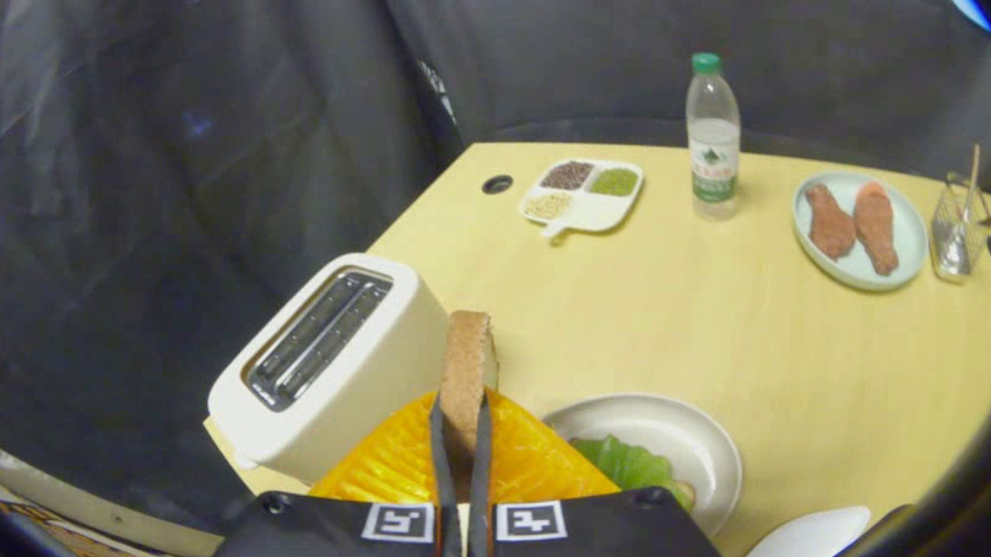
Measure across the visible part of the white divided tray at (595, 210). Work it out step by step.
Real span ≈ 17.5 cm
Opposite edges: (520, 204), (642, 186)
Span in the image = √((642 − 520)² + (204 − 186)²) = 123 px
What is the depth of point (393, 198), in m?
0.871
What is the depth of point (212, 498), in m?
0.678
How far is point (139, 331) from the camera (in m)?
0.558
